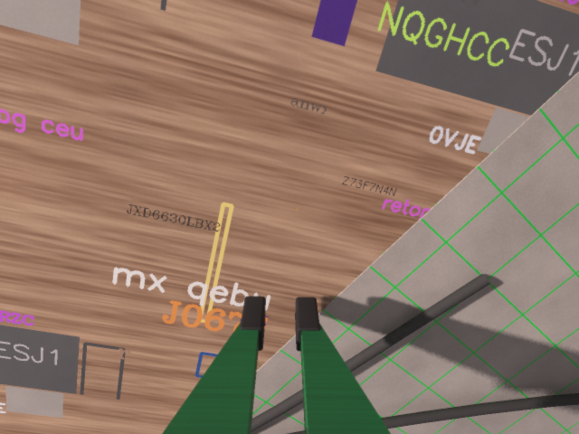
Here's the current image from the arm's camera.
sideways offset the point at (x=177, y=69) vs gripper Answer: 4.0 centimeters left.
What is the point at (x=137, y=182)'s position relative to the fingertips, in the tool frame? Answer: 6.3 centimeters left, 5.4 centimeters up, 1.8 centimeters forward.
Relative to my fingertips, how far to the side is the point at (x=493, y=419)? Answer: 13.4 centimeters right.
